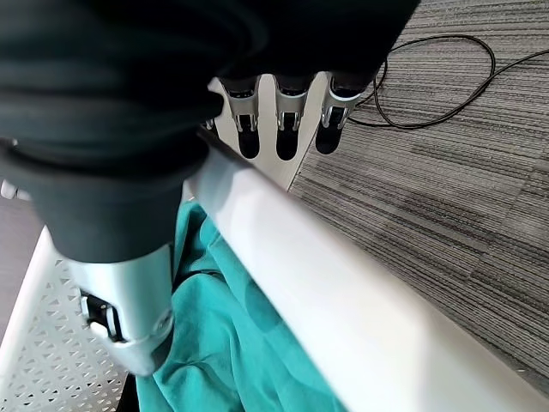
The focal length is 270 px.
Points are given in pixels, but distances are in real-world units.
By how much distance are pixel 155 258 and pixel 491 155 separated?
62.8cm

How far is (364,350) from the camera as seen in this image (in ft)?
0.179

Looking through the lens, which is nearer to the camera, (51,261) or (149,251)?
(149,251)

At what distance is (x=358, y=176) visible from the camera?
0.667m

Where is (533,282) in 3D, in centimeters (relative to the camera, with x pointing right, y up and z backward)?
(42.8, -10.0, -42.2)

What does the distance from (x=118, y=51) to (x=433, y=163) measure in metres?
0.643

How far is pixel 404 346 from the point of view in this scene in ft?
0.168

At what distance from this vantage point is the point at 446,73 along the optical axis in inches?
22.75

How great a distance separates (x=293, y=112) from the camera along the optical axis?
0.162 meters

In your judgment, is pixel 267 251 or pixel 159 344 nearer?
pixel 267 251

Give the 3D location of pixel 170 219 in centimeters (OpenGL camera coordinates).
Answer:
(-2.5, 0.0, -7.5)

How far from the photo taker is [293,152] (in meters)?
0.186

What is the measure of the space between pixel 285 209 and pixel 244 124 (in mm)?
105

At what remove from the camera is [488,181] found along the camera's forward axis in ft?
1.610

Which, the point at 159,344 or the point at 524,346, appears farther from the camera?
the point at 524,346

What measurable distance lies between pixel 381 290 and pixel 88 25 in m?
0.068

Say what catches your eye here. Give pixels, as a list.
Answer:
- teal garment (224, 342)

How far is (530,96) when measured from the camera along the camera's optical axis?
1.554 ft
